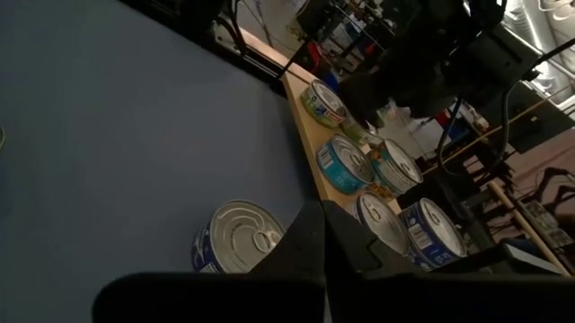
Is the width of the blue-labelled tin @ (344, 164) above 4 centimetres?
Yep.

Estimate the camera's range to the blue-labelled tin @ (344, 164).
The distance from the camera to the blue-labelled tin @ (344, 164) is 36.9 centimetres.

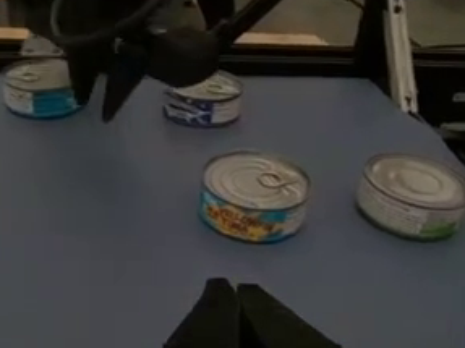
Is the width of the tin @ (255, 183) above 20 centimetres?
Nope.

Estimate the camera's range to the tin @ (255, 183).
The distance from the camera to the tin @ (255, 183) is 39.8 centimetres.

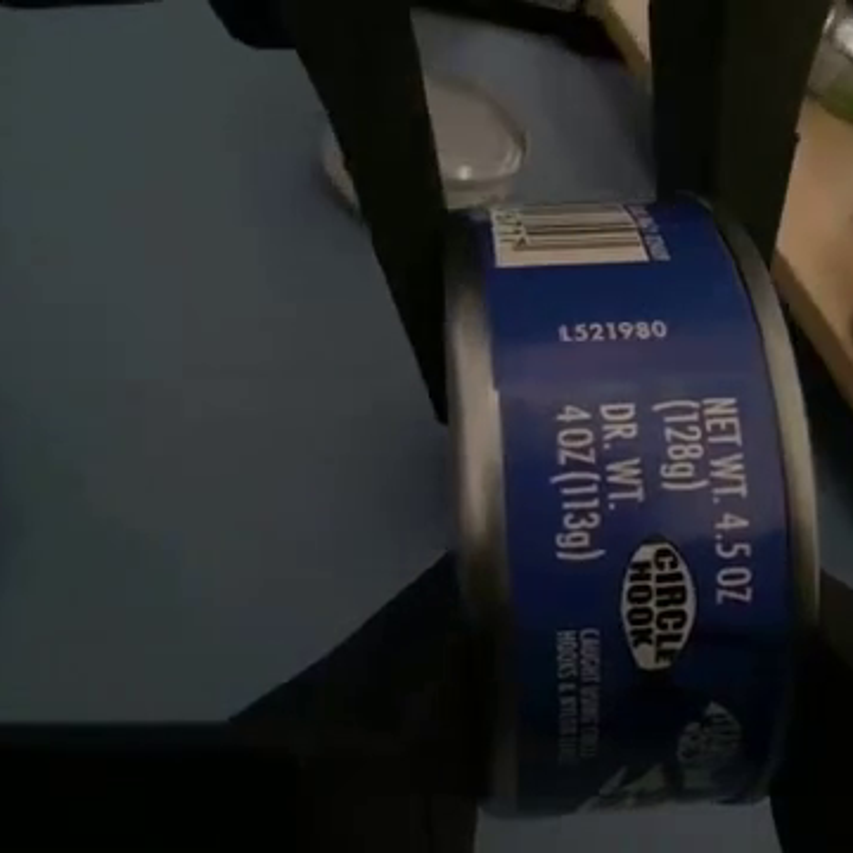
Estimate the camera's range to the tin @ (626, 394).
The distance from the camera to the tin @ (626, 394) is 7.4 centimetres.

